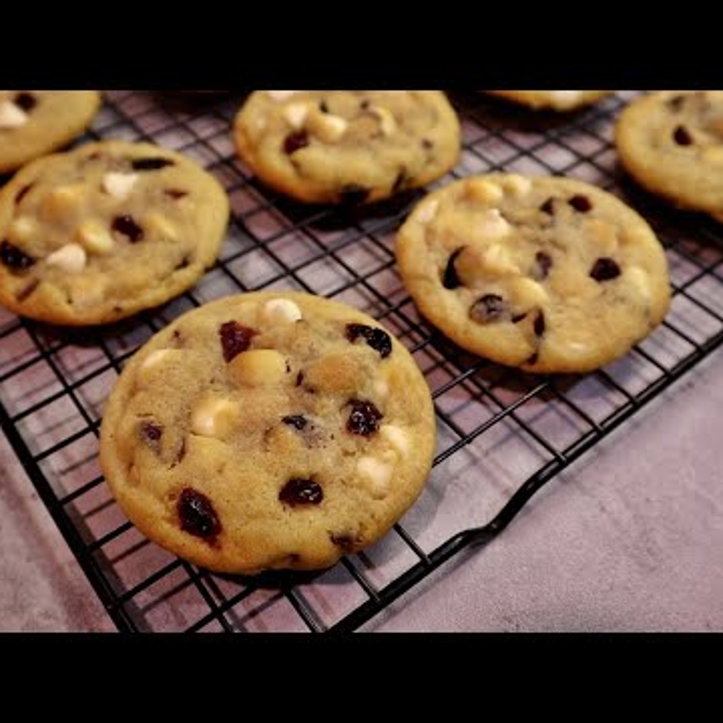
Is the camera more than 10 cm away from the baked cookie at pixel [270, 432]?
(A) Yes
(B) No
(A)
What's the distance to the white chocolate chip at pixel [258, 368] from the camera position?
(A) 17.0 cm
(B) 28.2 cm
(B)
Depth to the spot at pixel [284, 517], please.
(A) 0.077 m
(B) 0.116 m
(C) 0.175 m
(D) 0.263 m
(D)
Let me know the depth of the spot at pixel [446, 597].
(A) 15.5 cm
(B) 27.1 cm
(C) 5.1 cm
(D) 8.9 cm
(B)
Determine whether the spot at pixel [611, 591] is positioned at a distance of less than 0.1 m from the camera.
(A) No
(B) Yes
(A)
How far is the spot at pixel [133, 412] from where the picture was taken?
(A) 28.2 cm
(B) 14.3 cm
(A)
